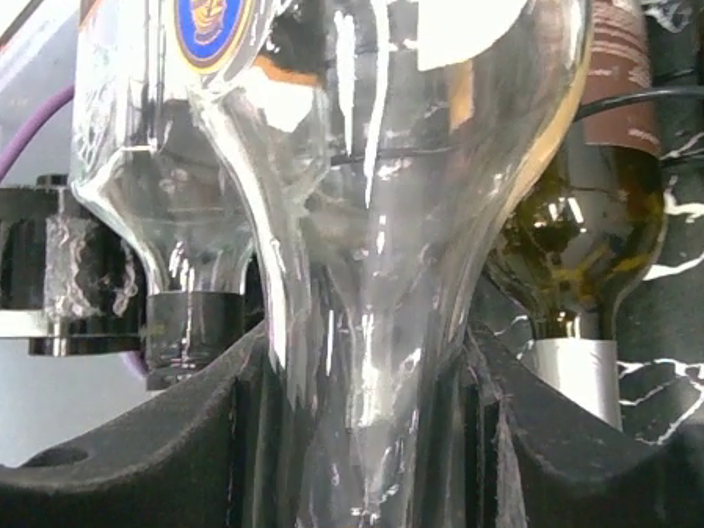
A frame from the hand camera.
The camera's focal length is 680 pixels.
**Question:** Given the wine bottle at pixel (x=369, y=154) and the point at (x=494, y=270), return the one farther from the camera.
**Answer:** The point at (x=494, y=270).

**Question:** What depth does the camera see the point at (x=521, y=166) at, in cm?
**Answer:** 11.4 cm.

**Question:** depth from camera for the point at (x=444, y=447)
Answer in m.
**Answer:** 0.113 m.

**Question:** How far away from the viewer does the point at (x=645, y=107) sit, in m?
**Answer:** 0.228 m.

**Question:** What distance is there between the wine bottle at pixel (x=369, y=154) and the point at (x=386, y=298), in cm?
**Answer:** 2.3 cm.

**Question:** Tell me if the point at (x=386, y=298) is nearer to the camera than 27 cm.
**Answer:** Yep.

